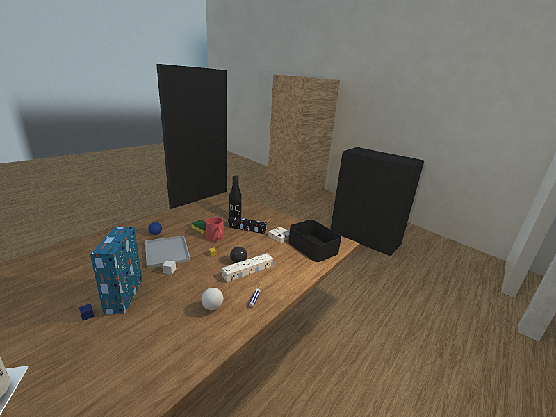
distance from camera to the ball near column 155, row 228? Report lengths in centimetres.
~127 centimeters
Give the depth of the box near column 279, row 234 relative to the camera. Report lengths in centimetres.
~133 centimeters
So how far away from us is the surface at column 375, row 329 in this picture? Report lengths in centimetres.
~169 centimeters
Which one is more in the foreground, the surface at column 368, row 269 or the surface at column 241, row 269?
the surface at column 241, row 269
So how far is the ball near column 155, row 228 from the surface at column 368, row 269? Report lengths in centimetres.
~160 centimeters
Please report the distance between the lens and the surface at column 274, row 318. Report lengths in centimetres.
~91 centimeters
